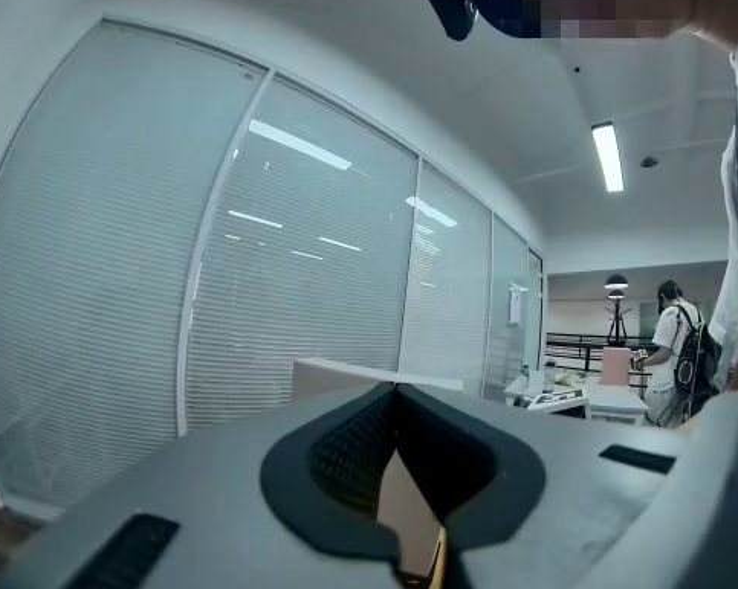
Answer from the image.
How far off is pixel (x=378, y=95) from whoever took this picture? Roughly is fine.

4 feet

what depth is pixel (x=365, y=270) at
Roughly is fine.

4 feet

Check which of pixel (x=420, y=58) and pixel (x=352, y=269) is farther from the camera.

pixel (x=420, y=58)

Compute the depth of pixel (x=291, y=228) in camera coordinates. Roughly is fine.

3 feet

